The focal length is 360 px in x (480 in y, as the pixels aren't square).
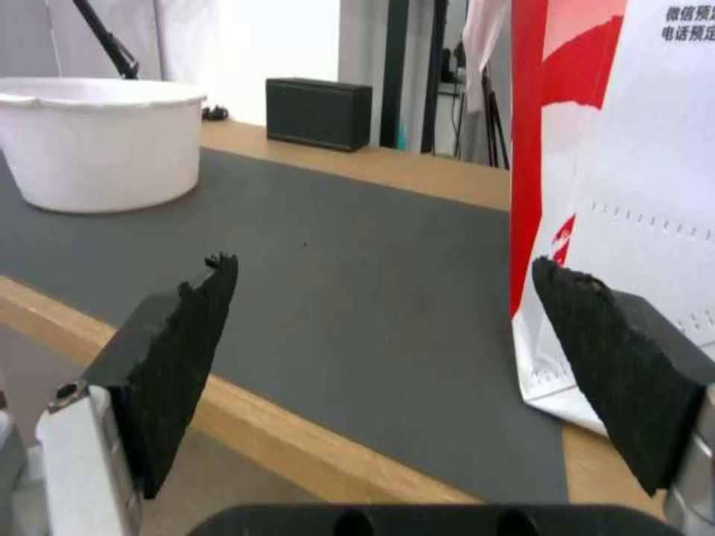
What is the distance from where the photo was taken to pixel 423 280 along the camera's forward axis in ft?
1.199

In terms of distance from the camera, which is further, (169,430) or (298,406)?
(298,406)

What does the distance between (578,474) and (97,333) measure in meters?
0.344

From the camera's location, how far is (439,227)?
1.551 feet

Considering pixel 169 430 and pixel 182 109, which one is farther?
pixel 182 109

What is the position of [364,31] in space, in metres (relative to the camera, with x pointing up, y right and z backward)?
(0.460, 0.013, -0.936)

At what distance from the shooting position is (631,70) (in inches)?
6.95

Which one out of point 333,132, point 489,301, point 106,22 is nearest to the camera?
point 489,301

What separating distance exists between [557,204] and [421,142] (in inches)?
53.74

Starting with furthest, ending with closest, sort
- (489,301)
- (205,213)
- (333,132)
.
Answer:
(333,132)
(205,213)
(489,301)

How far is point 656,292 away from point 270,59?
88.9 centimetres

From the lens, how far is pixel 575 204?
0.657 ft

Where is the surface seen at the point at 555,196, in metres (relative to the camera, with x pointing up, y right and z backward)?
(0.031, 0.112, -0.208)

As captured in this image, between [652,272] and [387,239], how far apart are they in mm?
277

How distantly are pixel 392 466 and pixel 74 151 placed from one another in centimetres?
39.3

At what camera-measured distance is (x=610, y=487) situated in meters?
0.202

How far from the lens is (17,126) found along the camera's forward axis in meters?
0.364

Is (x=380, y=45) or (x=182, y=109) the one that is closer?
(x=182, y=109)

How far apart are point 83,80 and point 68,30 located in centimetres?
79.0

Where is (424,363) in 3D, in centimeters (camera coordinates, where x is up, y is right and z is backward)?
(-5.3, 4.9, -27.3)

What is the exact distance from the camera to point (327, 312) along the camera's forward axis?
12.47 inches

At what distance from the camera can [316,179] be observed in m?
0.590

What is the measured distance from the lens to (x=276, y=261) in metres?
0.380
